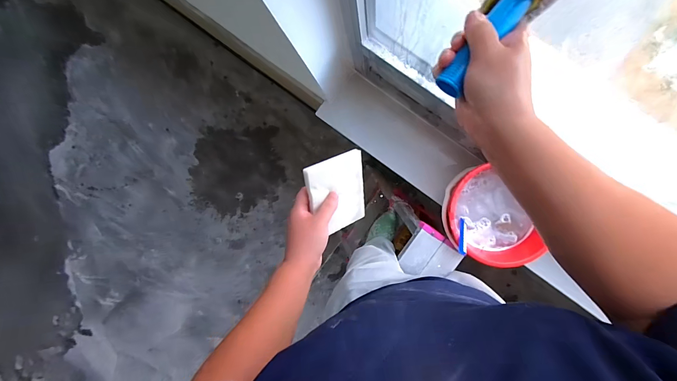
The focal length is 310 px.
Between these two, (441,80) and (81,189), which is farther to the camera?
(81,189)

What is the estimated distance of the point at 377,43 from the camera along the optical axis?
2.634 ft

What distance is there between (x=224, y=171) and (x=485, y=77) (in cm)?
213.9

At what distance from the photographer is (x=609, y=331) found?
0.235 meters

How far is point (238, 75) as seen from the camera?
205.7 centimetres

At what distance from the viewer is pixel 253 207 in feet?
6.681

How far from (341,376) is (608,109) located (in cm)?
207.8

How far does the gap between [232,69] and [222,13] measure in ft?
2.540

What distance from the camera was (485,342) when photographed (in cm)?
25.0

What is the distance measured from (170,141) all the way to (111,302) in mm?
1220

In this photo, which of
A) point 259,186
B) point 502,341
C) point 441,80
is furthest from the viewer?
point 259,186

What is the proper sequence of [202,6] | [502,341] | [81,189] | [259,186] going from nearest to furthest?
[502,341]
[202,6]
[259,186]
[81,189]

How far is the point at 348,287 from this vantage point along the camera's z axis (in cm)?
62.6

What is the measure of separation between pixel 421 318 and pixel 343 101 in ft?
3.180

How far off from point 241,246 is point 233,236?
0.331 feet

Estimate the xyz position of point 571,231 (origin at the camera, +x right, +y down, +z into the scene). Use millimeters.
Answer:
(202, 36, 269)

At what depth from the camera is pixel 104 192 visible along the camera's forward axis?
229.2 cm

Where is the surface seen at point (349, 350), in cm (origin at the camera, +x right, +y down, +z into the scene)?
(0.9, 13.7, 26.5)

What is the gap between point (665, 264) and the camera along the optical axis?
9.29 inches

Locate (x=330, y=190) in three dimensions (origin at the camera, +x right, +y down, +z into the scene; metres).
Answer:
(-0.011, 0.000, 0.466)

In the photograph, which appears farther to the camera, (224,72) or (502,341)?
(224,72)

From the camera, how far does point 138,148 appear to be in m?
2.138

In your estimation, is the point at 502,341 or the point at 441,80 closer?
the point at 502,341
